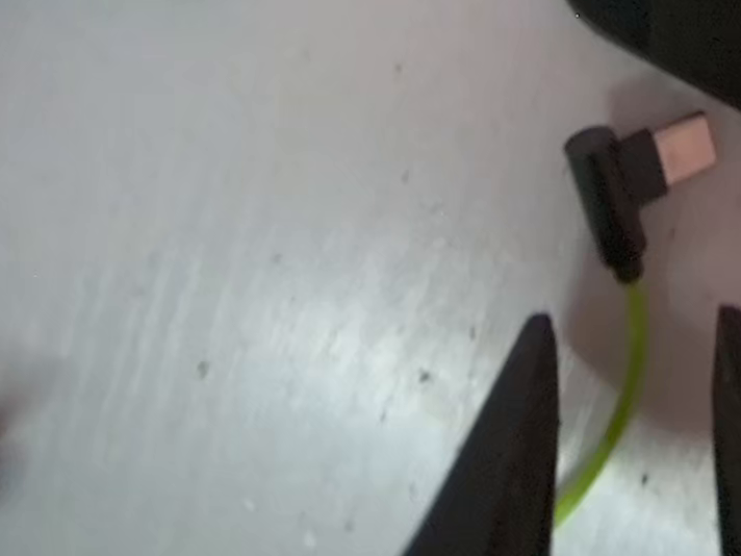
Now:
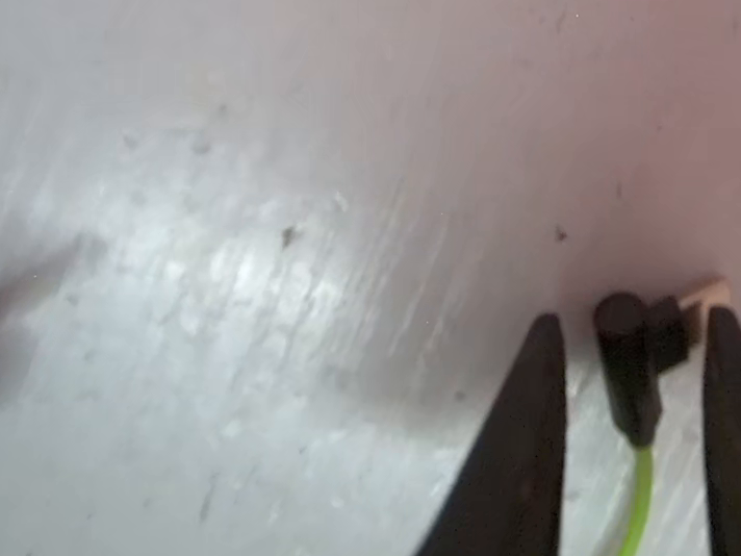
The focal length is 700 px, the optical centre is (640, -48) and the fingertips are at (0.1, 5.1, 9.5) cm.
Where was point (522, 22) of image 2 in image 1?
[376, 174]
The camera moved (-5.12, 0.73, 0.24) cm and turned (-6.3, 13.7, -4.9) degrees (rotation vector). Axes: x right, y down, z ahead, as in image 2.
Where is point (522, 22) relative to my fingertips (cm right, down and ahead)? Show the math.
In image 1: (376, 174)
Lens distortion: small
With the camera's turn undone = (376, 174) rotated by (6.3, -13.7, 4.9) degrees = (155, 82)
Disparity in x = 155 - 522 = -367 px
Pixels from centre = 155 - 640 = -485 px
Depth = (focal length * move right - pixels from centre * move ahead) / disparity = (700 * (-5.12) - (-485) * 0.24) / (-367) = (-3584 - (-116.4)) / (-367) = -3467.6 / (-367) = 9.4 cm
Right of the camera = (x - centre x) * depth / focal length = (522 - 640) * 9.4 / 700 = -1.6 cm
Down from the camera = (y - centre y) * depth / focal length = (22 - (-48)) * 9.4 / 700 = 0.9 cm
From the fingertips = (right, down, depth) - fingertips = (-1.6, 0.9, 9.4) - (0.1, 5.1, 9.5) = (-1.7, -4.2, -0.1) cm
Would closing now pinch that exact spot? no
